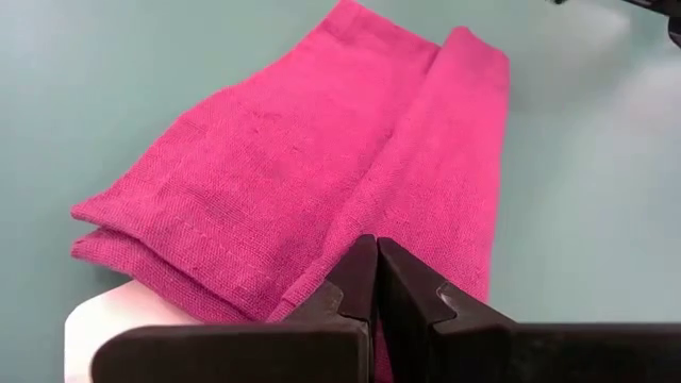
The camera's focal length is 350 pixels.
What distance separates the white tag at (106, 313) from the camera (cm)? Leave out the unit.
10.5
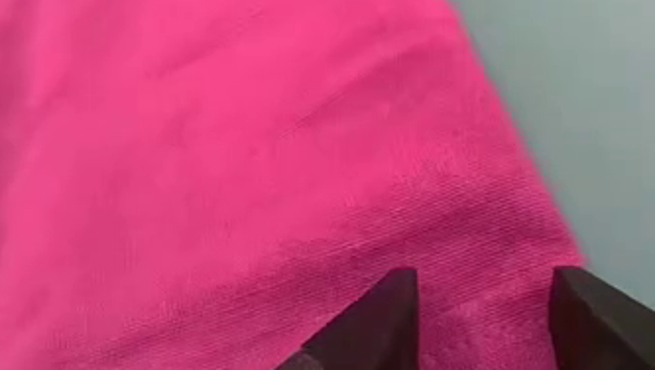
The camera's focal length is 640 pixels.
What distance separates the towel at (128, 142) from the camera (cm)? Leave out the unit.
16.3
